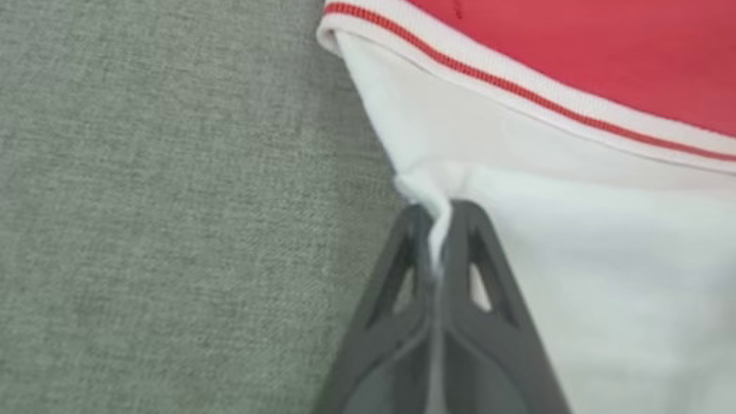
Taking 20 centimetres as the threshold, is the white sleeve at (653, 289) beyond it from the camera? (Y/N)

N

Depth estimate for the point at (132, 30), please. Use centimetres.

17.5 centimetres

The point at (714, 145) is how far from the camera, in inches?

6.8 inches

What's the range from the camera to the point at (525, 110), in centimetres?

17.1 centimetres

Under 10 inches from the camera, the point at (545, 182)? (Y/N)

Y

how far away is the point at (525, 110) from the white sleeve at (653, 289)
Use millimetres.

56 millimetres

